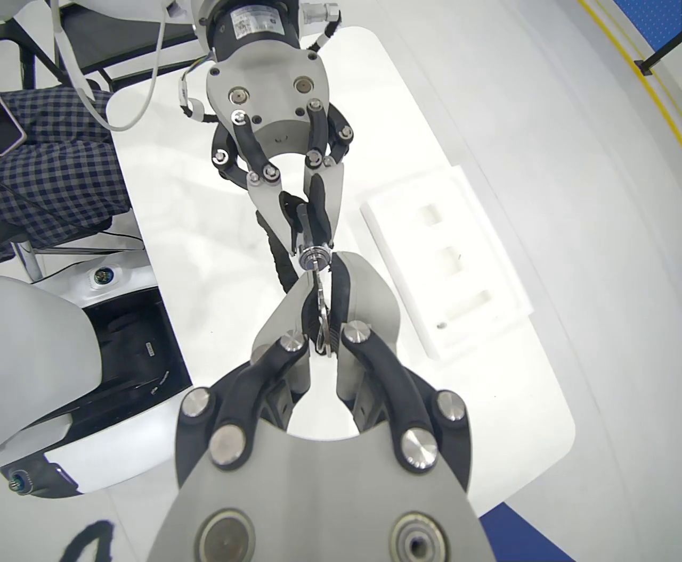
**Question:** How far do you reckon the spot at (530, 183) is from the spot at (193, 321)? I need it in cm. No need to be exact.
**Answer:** About 157 centimetres.

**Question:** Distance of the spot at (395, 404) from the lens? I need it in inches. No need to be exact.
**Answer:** About 3 inches.

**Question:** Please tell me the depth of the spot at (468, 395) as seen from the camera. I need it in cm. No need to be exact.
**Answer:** About 44 centimetres.

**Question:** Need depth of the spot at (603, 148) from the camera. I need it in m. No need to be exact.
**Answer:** About 1.34 metres.

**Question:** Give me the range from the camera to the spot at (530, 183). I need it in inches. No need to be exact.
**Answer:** About 49 inches.

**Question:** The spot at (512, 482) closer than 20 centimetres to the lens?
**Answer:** No.

